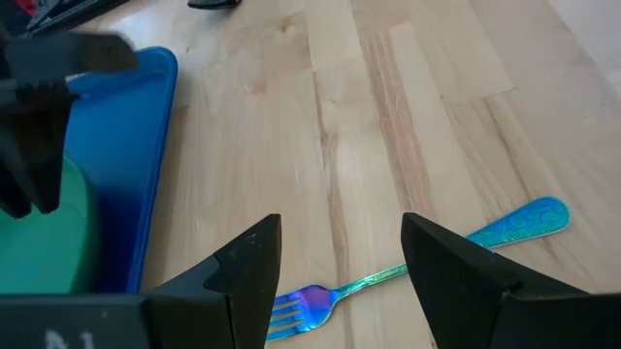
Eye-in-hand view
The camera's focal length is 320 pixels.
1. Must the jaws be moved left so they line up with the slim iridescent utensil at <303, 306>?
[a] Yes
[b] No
a
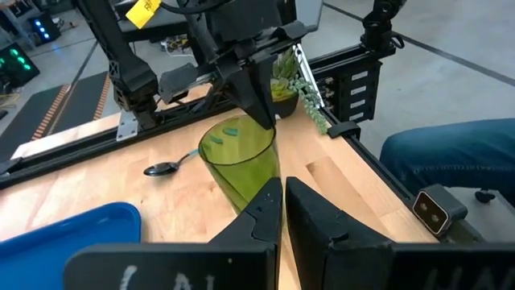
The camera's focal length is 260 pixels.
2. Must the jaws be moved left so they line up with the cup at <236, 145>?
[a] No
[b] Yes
b
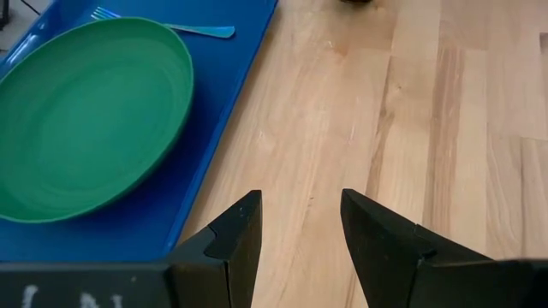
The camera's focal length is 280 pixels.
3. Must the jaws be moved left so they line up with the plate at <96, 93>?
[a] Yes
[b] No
a
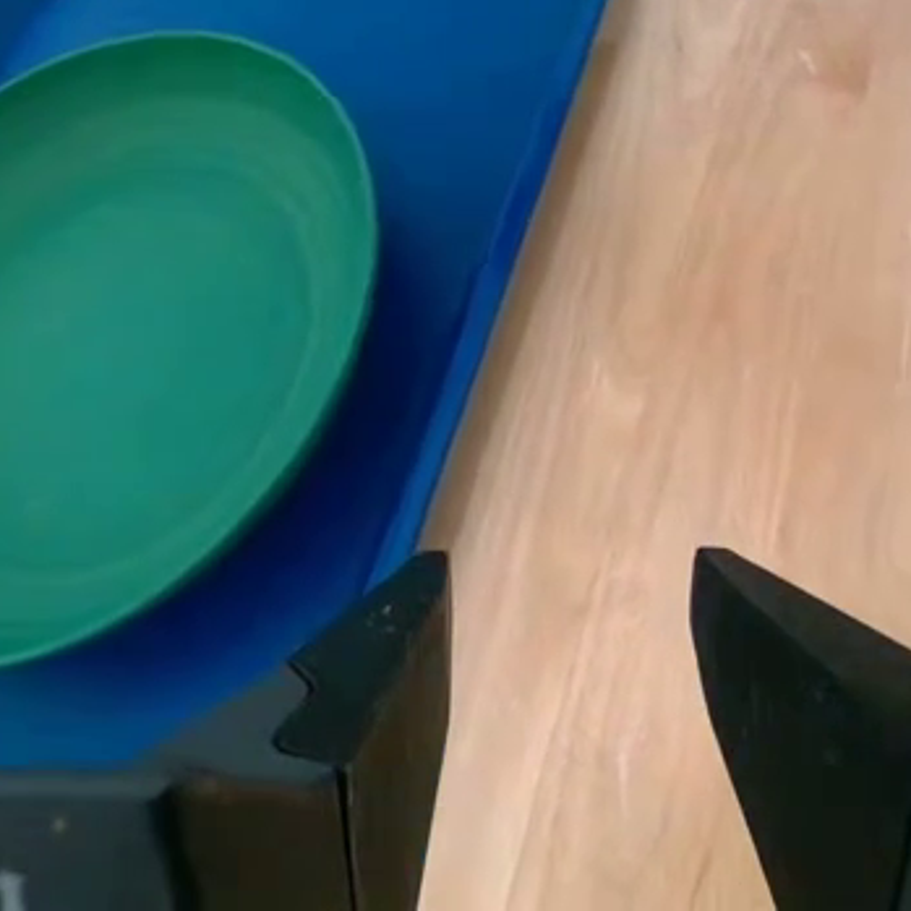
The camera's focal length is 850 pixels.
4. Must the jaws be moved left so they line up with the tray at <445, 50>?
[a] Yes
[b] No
a
